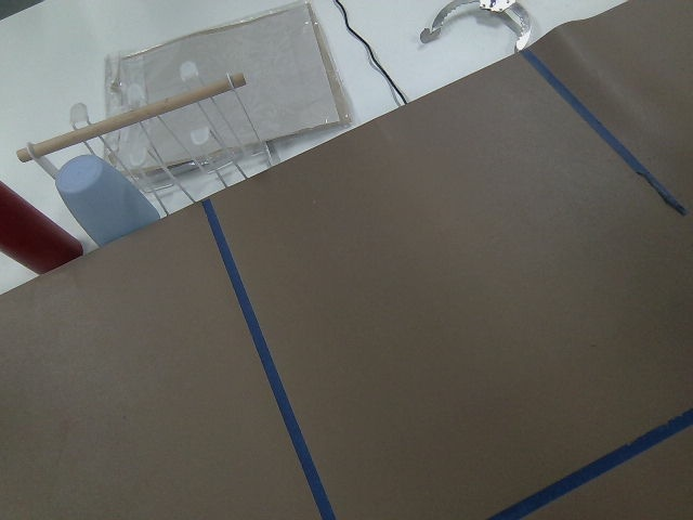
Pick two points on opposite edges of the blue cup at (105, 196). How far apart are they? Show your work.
Real size ≈ 6.7 cm
Opposite edges: (78, 221), (126, 179)
Size in pixels = √((126 − 78)² + (221 − 179)²) = 64 px
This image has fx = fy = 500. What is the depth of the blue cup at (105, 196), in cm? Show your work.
Depth = focal length × real size / size in pixels = 500 × 6.7 / 64 = 52.3 cm
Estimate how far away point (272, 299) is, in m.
0.49
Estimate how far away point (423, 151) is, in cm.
53.8
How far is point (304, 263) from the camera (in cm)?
50.1
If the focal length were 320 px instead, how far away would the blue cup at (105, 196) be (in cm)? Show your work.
Depth = focal length × real size / size in pixels = 320 × 6.7 / 64 = 33.5 cm
